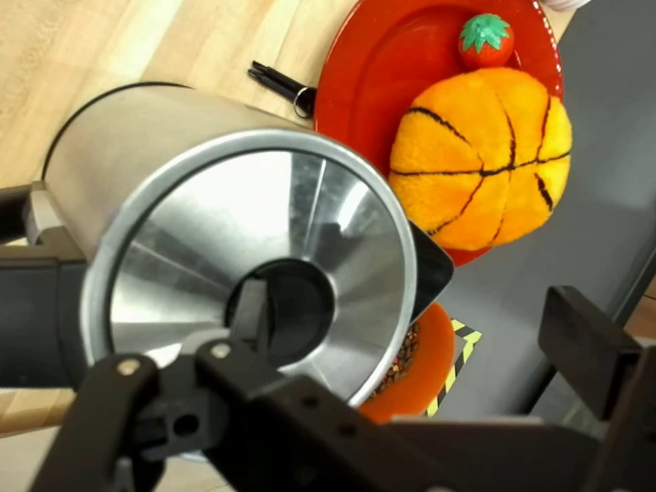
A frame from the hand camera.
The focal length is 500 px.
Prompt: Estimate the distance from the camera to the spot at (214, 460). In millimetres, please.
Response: 116

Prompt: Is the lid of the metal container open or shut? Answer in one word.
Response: Shut

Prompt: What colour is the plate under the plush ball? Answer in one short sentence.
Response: The plate is red.

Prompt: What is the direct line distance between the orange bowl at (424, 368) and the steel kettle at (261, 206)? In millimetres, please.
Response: 349

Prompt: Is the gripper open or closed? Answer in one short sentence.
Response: The gripper is open.

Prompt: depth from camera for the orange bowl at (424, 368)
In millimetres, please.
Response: 463

